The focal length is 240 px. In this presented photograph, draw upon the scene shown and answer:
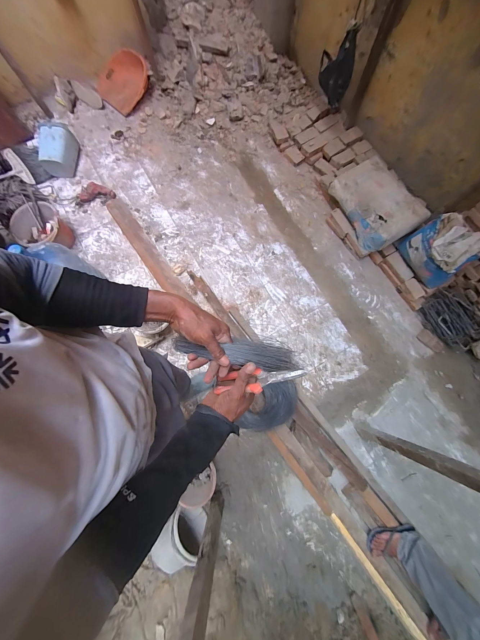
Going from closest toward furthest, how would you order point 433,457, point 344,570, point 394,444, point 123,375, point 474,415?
point 123,375
point 433,457
point 394,444
point 344,570
point 474,415

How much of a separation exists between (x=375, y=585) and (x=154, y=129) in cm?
297.2

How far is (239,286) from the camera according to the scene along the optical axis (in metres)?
1.476

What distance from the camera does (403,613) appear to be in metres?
1.047

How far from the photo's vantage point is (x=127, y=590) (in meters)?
1.079

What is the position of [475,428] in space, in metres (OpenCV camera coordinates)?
(1.339, 0.615, 1.277)

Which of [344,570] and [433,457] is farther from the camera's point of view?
[344,570]

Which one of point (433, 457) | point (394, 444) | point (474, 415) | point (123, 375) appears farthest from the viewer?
point (474, 415)

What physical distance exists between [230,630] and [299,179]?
2449 mm

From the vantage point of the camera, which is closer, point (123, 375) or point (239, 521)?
point (123, 375)

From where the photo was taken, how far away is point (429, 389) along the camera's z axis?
4.251ft

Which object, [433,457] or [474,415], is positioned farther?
[474,415]

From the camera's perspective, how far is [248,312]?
4.731 ft

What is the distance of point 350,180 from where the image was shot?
1.375 meters

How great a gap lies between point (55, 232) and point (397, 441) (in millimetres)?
2066

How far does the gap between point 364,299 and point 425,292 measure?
1.202 ft

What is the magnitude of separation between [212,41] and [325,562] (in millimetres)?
3306

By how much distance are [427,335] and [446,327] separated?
0.106 m

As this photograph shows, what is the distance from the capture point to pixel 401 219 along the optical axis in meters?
1.256

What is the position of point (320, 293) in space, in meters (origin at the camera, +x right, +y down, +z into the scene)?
(0.508, -0.162, 1.444)

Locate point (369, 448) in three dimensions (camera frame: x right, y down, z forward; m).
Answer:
(0.729, 0.720, 1.287)

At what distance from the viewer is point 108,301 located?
1.272ft

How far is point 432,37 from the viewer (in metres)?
1.067
